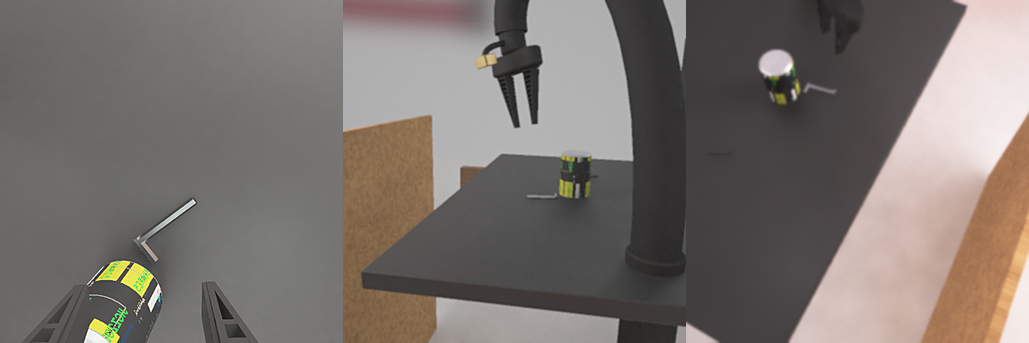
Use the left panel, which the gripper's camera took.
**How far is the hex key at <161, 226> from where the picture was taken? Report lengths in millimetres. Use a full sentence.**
The depth of the hex key at <161, 226> is 322 mm.

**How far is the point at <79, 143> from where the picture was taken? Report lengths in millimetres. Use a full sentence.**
The depth of the point at <79, 143> is 332 mm.

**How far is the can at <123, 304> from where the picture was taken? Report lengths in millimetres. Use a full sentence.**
The depth of the can at <123, 304> is 280 mm.

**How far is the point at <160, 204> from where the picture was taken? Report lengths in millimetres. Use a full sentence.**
The depth of the point at <160, 204> is 326 mm.

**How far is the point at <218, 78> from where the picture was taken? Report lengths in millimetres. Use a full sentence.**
The depth of the point at <218, 78> is 291 mm.

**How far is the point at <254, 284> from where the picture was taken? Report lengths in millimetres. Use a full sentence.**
The depth of the point at <254, 284> is 320 mm.

